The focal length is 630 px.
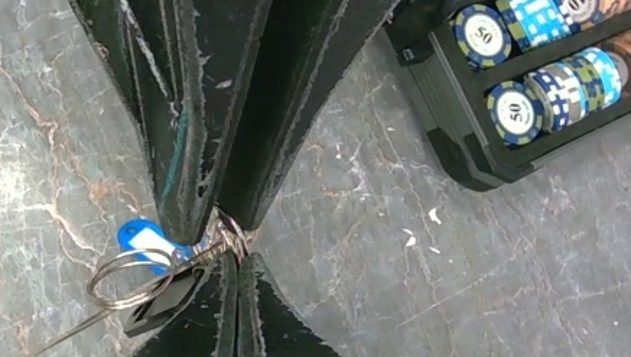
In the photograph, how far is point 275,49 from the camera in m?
0.122

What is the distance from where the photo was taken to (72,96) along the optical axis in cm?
35.0

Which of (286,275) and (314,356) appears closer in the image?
(314,356)

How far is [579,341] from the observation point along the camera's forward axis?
0.440 meters

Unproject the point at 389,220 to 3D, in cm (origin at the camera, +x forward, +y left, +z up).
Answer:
(40.7, -4.6, -2.7)

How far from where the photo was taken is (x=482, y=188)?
0.401 m

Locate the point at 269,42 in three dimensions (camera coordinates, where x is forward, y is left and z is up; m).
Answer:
(0.122, 0.009, 0.026)

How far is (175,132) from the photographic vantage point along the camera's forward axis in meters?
0.126

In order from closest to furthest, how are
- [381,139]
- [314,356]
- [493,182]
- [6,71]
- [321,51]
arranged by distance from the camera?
[314,356]
[321,51]
[6,71]
[493,182]
[381,139]

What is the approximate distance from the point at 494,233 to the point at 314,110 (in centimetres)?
33.2

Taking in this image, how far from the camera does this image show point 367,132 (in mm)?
416

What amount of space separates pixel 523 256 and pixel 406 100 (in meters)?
0.132

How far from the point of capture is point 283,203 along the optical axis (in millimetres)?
383

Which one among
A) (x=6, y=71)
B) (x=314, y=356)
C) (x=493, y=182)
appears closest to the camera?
(x=314, y=356)

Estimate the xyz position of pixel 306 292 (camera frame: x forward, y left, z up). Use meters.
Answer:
(0.375, 0.006, -0.069)

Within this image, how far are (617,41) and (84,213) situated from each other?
1.147 ft

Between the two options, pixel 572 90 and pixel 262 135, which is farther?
pixel 572 90

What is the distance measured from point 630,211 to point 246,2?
0.456 m

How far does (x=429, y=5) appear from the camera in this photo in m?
0.358

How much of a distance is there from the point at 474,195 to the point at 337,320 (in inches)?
5.17

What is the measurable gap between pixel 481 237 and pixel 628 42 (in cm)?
15.5

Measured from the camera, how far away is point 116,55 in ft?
0.444

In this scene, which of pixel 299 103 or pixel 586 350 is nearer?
pixel 299 103
